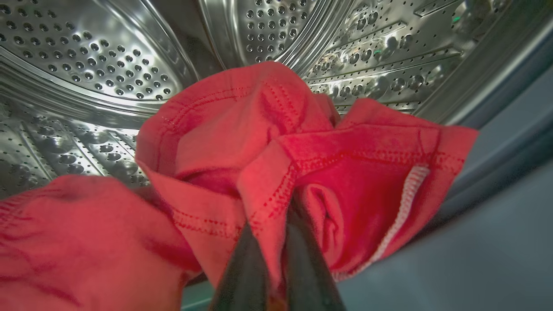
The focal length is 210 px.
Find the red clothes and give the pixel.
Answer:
(242,130)

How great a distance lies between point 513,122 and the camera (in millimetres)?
166

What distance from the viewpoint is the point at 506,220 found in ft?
0.576

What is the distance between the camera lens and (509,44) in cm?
16.0

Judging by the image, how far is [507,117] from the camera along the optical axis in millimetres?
171

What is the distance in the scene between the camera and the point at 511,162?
0.173 m

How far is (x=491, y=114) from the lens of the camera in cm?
18.0
